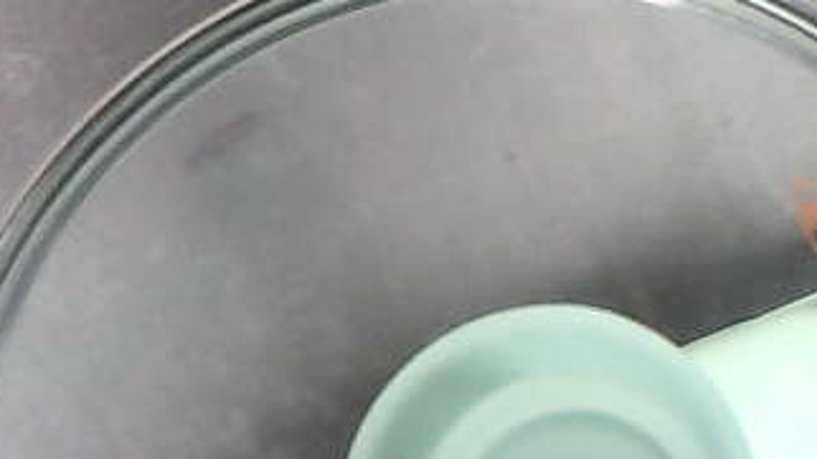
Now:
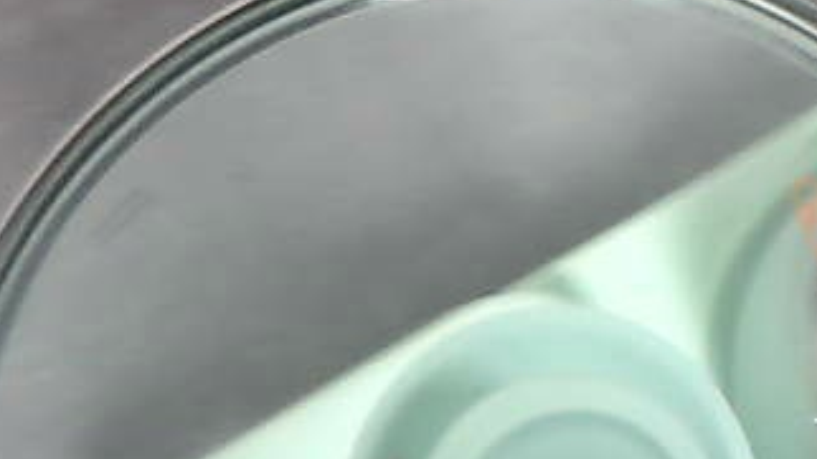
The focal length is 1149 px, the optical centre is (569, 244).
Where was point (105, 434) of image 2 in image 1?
[348, 384]
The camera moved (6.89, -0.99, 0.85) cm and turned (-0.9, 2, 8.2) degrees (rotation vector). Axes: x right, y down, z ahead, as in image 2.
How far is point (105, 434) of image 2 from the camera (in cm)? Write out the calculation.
In image 1: (348, 384)
Lens distortion: small
Corrected for the turn = (348, 384) rotated by (0.9, -2, -8.2) degrees = (328, 400)
Disparity in x = 328 - 105 = 223 px
Pixels from centre = 328 - 569 = -241 px
Depth = (focal length * move right - pixels from centre * move ahead) / disparity = (1149 * 6.89 - (-241) * 0.85) / 223 = (7916.61 - (-204.85)) / 223 = 8121.46 / 223 = 36.4 cm
